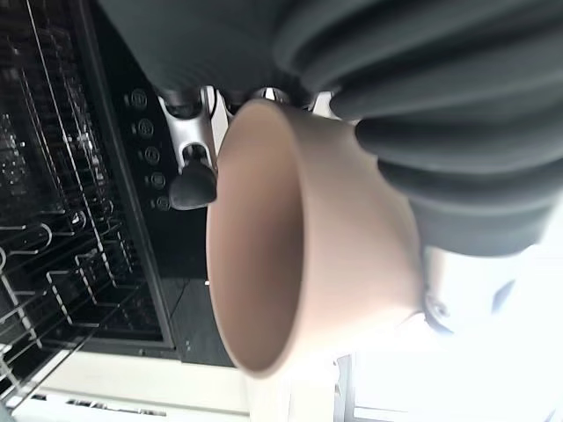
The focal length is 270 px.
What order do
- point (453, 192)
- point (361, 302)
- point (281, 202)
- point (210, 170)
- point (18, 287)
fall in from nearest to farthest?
1. point (453, 192)
2. point (361, 302)
3. point (210, 170)
4. point (281, 202)
5. point (18, 287)

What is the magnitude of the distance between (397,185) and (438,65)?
29mm

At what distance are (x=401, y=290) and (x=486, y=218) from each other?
1.46 inches

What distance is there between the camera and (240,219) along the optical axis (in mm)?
159

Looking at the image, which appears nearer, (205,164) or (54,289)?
(205,164)

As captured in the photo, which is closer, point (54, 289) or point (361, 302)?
point (361, 302)

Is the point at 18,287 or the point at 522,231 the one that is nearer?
the point at 522,231

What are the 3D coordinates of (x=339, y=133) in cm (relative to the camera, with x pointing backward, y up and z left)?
(-9.1, 3.2, -1.8)

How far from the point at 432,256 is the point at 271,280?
93 mm

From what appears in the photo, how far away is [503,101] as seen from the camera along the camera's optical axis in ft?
0.154

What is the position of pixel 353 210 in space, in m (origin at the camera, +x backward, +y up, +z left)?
(-0.081, 0.005, -0.020)

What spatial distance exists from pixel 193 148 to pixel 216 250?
6.1 centimetres

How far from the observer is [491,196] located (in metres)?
0.057

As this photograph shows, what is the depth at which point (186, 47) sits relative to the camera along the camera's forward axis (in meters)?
0.067

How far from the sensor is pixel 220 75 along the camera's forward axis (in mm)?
75

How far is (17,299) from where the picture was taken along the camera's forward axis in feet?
1.132

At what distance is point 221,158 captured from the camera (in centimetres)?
13.7

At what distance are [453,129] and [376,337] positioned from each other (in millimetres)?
70

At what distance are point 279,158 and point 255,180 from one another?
0.066 ft

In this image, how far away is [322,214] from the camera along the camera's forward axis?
7.5 cm

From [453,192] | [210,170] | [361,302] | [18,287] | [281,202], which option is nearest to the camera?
[453,192]

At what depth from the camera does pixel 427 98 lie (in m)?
0.049

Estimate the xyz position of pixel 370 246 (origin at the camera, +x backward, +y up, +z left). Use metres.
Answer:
(-0.083, -0.006, -0.026)
